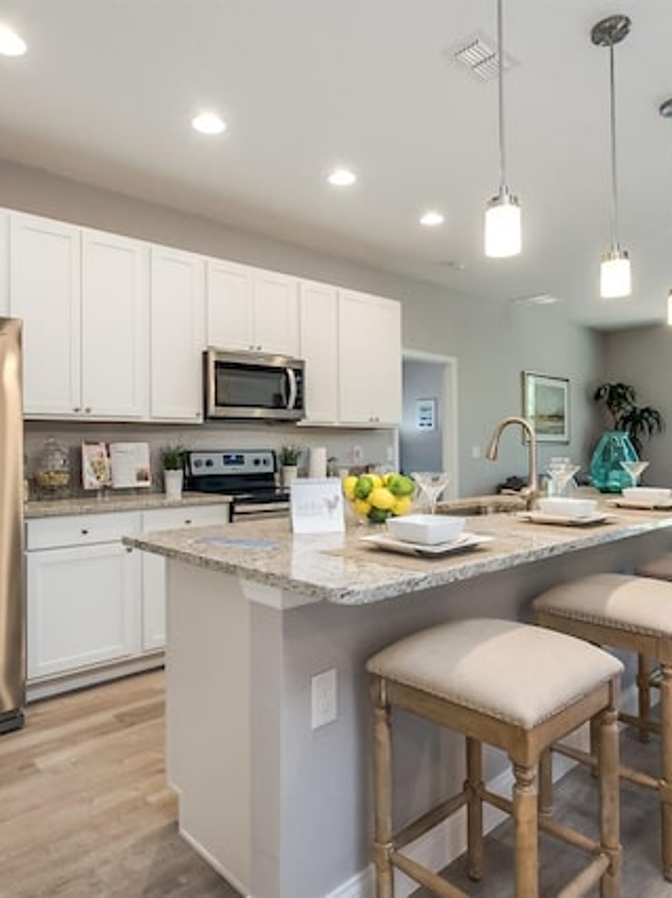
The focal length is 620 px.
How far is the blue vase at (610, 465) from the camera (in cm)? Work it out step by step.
Edge pixels: (614, 431), (614, 493)
Actual size ~ 30.8 cm
Apparent size = 493 - 431 = 62 px
Distance from the camera = focal length * actual size / apparent size = 620 * 30.8 / 62 = 308.0 cm
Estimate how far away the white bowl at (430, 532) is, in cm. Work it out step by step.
Edge pixels: (386, 530), (464, 530)
Actual size ~ 18.7 cm
Apparent size = 464 - 386 = 78 px
Distance from the camera = focal length * actual size / apparent size = 620 * 18.7 / 78 = 148.6 cm
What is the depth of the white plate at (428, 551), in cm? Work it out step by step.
Edge pixels: (363, 541), (491, 541)
Actual size ~ 30.9 cm
Apparent size = 491 - 363 = 128 px
Distance from the camera = focal length * actual size / apparent size = 620 * 30.9 / 128 = 149.7 cm
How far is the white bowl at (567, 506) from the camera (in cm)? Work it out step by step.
Edge pixels: (536, 505), (598, 510)
Actual size ~ 20.4 cm
Apparent size = sqrt((598 - 536)**2 + (510 - 505)**2) = 62 px
Distance from the camera = focal length * actual size / apparent size = 620 * 20.4 / 62 = 204.0 cm
